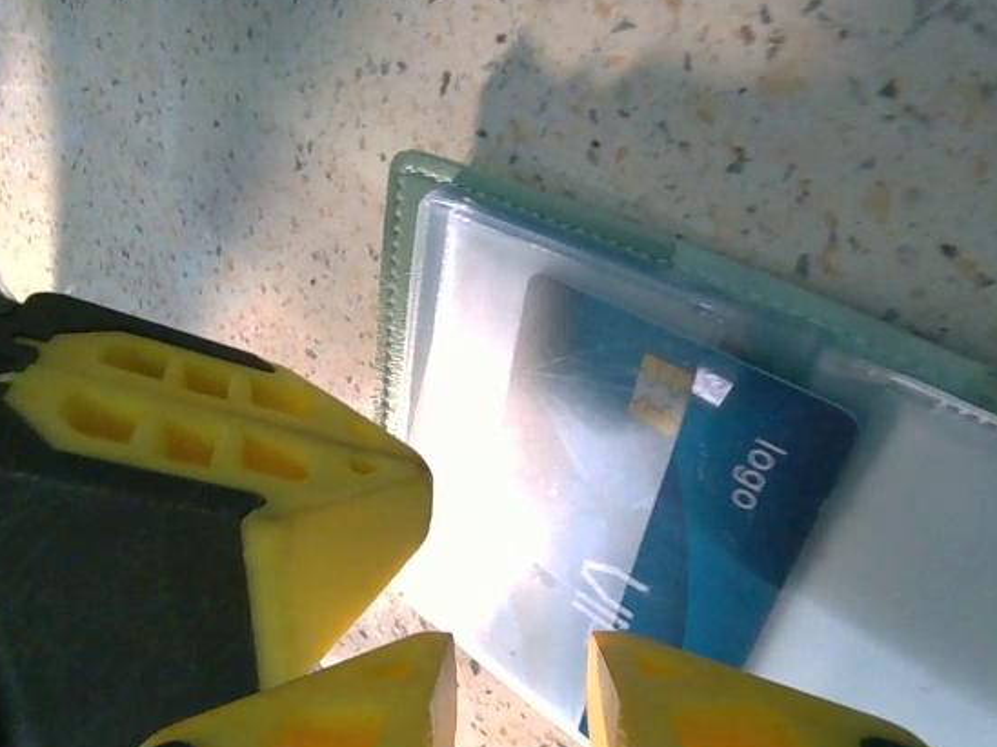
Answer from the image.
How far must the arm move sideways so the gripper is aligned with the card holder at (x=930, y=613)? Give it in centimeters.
Right 5cm.
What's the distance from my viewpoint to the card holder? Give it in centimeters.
9cm.
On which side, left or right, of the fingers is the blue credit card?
Right.
